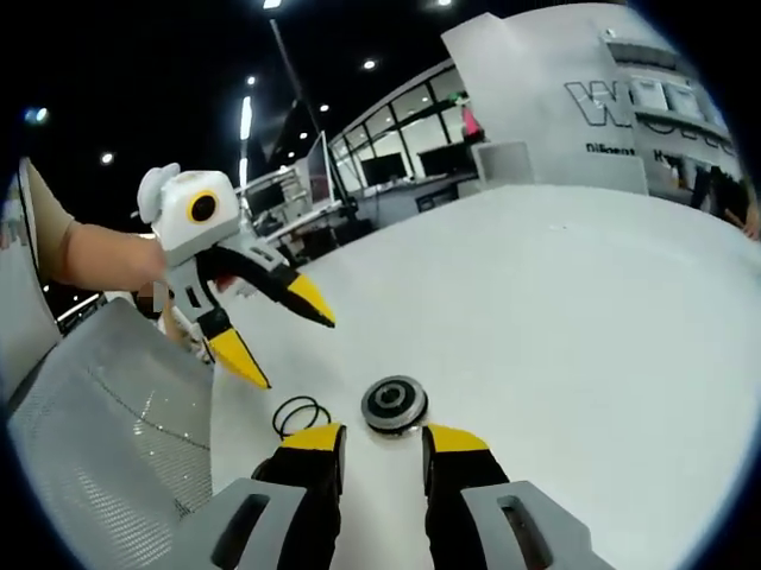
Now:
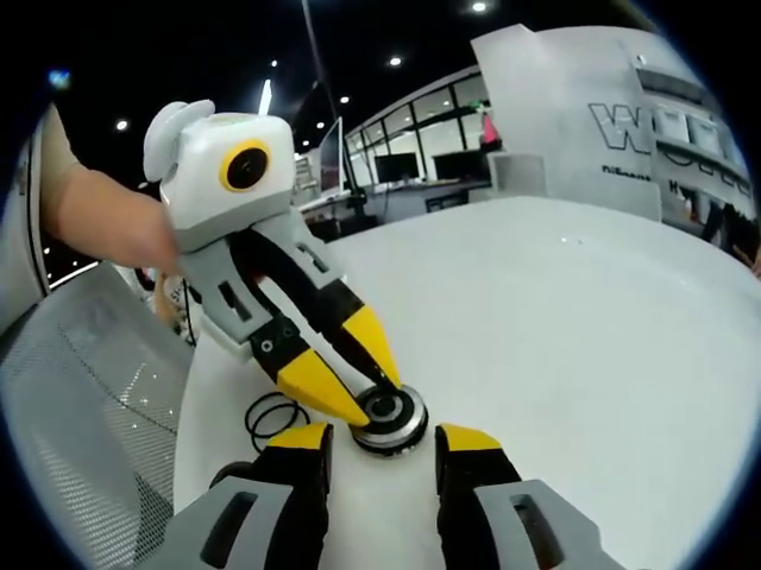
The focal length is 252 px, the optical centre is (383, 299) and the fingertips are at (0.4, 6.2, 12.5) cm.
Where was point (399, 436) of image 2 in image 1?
[404, 418]
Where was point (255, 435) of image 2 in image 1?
[283, 434]
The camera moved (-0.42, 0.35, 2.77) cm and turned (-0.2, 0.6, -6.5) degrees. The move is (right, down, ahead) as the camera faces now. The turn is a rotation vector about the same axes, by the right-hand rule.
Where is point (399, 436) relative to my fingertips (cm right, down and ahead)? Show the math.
In image 1: (404, 418)
Lens distortion: too large to triangulate
Estimated depth ~ 10.7 cm
Right of the camera ~ 0.8 cm
Down from the camera ~ 6.5 cm
Offset = (right, down, depth) - fingertips = (0.8, 6.5, 10.7) - (0.4, 6.2, 12.5) = (0.4, 0.3, -1.8) cm
If I closed now, would that point be between the fingertips? yes
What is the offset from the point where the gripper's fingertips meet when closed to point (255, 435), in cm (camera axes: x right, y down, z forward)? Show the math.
In image 1: (283, 434)
Lens distortion: too large to triangulate
Estimated depth ~ 13.7 cm
Right of the camera ~ -8.7 cm
Down from the camera ~ 9.2 cm
Offset = (right, down, depth) - fingertips = (-8.7, 9.2, 13.7) - (0.4, 6.2, 12.5) = (-9.1, 3.0, 1.2) cm
If I closed now, would that point be between the fingertips? no
